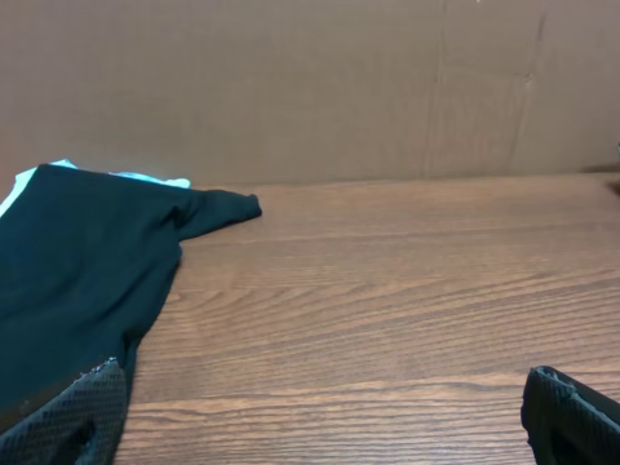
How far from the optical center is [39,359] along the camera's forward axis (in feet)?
0.989

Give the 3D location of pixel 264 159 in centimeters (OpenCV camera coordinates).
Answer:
(-6.5, -10.5, 60.8)

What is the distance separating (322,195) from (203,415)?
1.184 feet

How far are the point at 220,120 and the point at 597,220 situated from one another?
51.0 cm

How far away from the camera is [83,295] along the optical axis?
370mm

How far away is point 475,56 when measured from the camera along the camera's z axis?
561mm

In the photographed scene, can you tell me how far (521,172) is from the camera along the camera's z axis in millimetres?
659

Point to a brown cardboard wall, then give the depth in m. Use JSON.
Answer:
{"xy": [301, 78], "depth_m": 0.554}

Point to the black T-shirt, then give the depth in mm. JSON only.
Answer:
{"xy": [30, 297], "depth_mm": 364}

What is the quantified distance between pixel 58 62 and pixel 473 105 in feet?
1.798

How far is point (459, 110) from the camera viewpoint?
1.960 ft

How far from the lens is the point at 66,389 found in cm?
7.7

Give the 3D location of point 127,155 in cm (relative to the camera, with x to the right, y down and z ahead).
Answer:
(-25.2, -10.6, 58.9)

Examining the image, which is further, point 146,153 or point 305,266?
point 146,153

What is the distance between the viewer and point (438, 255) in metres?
0.451

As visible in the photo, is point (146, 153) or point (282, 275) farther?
point (146, 153)

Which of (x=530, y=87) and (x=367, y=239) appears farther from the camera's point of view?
(x=530, y=87)

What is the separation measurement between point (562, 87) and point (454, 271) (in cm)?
37.9

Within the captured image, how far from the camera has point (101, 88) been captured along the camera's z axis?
54.1 centimetres
